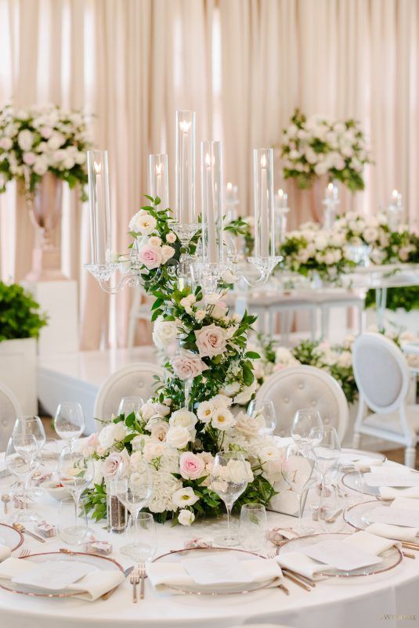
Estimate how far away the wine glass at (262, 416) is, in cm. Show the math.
Opposite edges: (266, 401), (266, 434)
Actual span parallel to the image plane ~ 10.6 cm
Span in pixels = 434 - 401 = 33 px
Focal length ~ 870 px
Depth = focal length * actual span / span in pixels = 870 * 10.6 / 33 = 279.5 cm
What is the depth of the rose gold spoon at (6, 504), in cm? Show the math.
Opposite edges: (5, 493), (6, 514)
Actual span parallel to the image plane ~ 6.0 cm
Span in pixels = sqrt((6 - 5)**2 + (514 - 493)**2) = 21 px
Depth = focal length * actual span / span in pixels = 870 * 6.0 / 21 = 248.6 cm
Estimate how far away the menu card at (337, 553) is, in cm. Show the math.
Opposite edges: (303, 549), (381, 560)
Actual span parallel to the image plane ~ 18.3 cm
Span in pixels = sqrt((381 - 303)**2 + (560 - 549)**2) = 79 px
Depth = focal length * actual span / span in pixels = 870 * 18.3 / 79 = 201.5 cm
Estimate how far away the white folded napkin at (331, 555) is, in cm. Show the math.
Opposite edges: (276, 560), (401, 551)
Actual span parallel to the image plane ~ 29.0 cm
Span in pixels = sqrt((401 - 276)**2 + (560 - 551)**2) = 125 px
Depth = focal length * actual span / span in pixels = 870 * 29.0 / 125 = 201.8 cm
